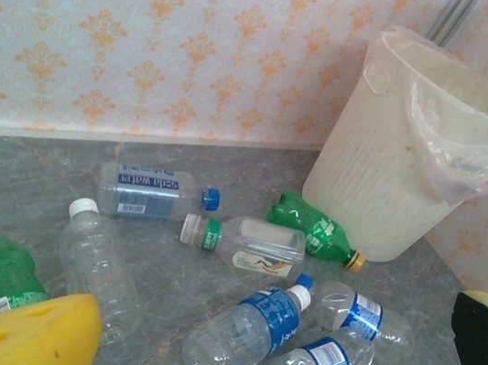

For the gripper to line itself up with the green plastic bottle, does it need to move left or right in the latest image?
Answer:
left
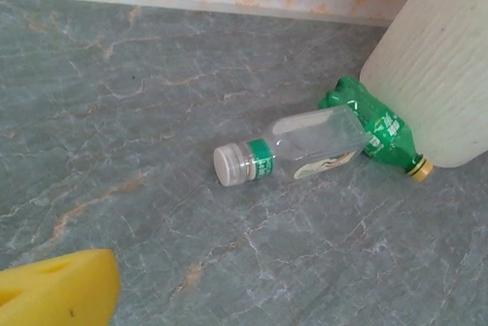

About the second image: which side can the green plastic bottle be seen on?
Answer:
right
